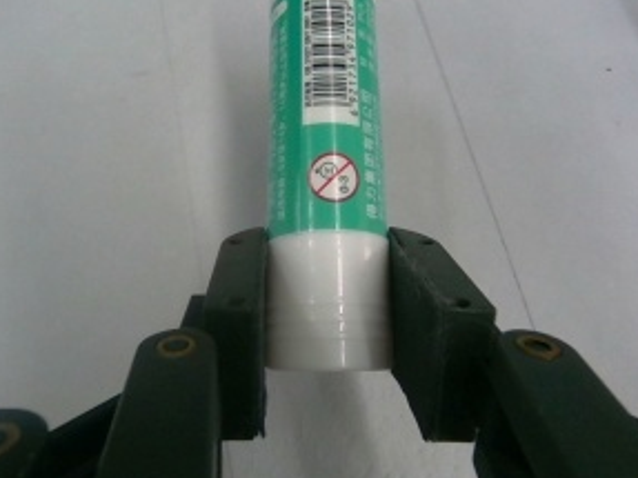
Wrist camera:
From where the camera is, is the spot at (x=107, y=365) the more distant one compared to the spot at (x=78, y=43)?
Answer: No.
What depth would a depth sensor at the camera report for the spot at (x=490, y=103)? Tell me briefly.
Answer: Somewhere near 16.8 cm.
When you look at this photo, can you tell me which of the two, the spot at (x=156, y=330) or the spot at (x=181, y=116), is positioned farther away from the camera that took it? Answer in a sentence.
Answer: The spot at (x=181, y=116) is further.
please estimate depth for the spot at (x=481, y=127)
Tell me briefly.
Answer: Close to 16.5 cm.
